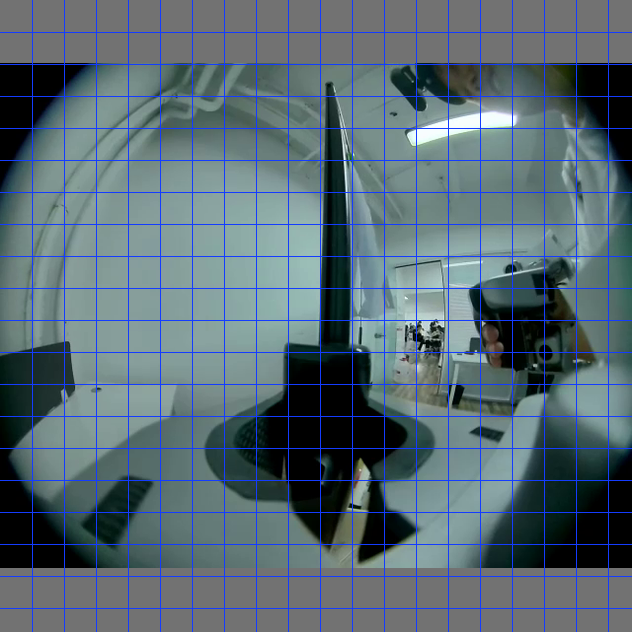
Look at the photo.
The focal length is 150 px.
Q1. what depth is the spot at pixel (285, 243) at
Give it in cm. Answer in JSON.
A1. {"estimate_cm": 118.8}

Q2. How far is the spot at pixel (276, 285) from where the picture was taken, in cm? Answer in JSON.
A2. {"estimate_cm": 111.8}

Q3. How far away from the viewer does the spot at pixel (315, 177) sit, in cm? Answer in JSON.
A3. {"estimate_cm": 148.6}

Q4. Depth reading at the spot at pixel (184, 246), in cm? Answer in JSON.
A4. {"estimate_cm": 65.4}

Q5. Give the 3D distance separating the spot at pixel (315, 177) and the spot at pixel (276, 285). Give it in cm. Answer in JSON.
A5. {"estimate_cm": 157.8}

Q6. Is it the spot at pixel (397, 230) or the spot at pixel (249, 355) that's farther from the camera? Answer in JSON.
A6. {"estimate": "spot at pixel (397, 230)"}

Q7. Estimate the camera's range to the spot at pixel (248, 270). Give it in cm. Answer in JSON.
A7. {"estimate_cm": 96.0}

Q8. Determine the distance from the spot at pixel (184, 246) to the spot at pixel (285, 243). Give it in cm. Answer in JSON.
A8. {"estimate_cm": 76.9}

